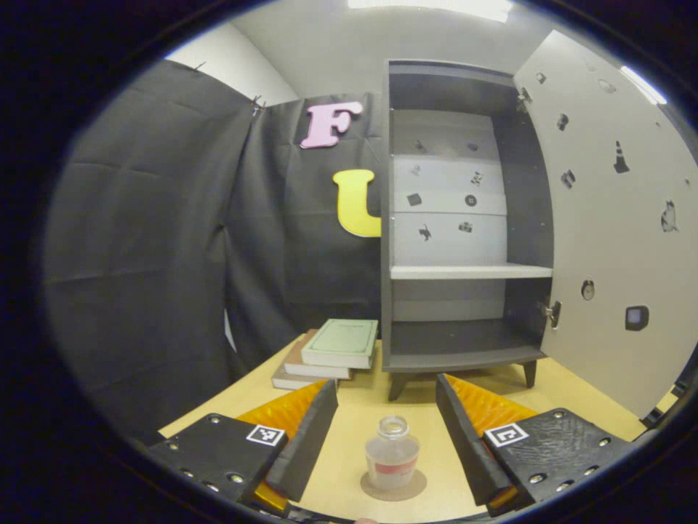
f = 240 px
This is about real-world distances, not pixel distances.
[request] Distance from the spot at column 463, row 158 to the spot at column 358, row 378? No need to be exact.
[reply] I get 912mm.
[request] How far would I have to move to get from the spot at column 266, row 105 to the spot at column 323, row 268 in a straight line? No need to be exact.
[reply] 1292mm or so.
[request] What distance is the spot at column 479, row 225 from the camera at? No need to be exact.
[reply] It's about 681mm away.
